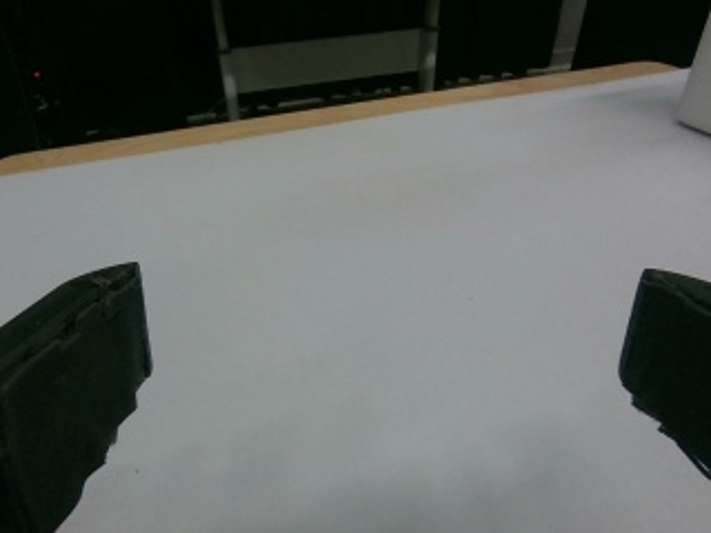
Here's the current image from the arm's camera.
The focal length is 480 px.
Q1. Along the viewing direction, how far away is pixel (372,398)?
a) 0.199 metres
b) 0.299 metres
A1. a

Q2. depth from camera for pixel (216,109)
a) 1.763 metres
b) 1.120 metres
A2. a

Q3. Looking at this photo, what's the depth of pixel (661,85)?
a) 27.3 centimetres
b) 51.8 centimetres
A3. b

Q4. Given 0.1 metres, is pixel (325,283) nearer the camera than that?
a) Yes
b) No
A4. b

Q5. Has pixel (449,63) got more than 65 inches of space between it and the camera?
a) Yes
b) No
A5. a

